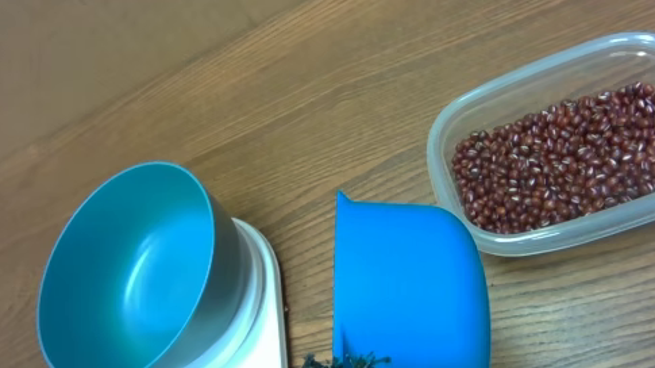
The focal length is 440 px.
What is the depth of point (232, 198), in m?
0.44
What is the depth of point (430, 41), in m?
0.41
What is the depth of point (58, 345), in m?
0.32
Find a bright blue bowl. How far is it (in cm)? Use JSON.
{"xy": [135, 314], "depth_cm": 37.4}
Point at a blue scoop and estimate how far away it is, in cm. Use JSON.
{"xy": [436, 361], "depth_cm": 10.2}
